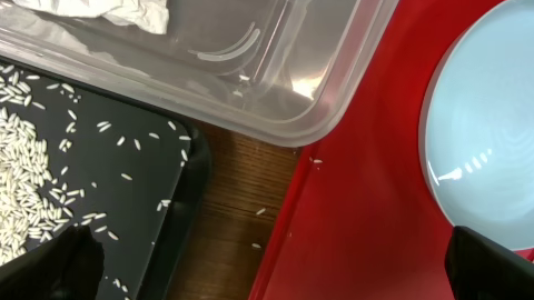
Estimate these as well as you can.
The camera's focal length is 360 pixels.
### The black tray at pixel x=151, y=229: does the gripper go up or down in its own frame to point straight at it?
down

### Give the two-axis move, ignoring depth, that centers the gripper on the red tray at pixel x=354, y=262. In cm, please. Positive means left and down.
[-5.8, 13.5]

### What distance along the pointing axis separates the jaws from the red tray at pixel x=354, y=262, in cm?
11.6

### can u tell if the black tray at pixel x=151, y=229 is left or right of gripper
left

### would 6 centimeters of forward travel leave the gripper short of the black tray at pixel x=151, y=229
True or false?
true

